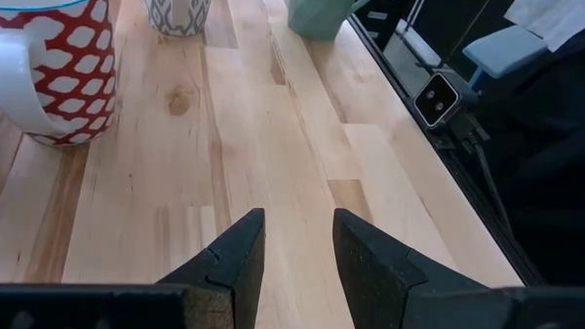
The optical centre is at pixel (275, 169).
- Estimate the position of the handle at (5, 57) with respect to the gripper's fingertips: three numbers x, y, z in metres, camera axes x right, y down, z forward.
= [-0.134, -0.070, 0.034]
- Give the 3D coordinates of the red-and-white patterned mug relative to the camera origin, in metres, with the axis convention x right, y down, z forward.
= [-0.122, -0.062, 0.160]
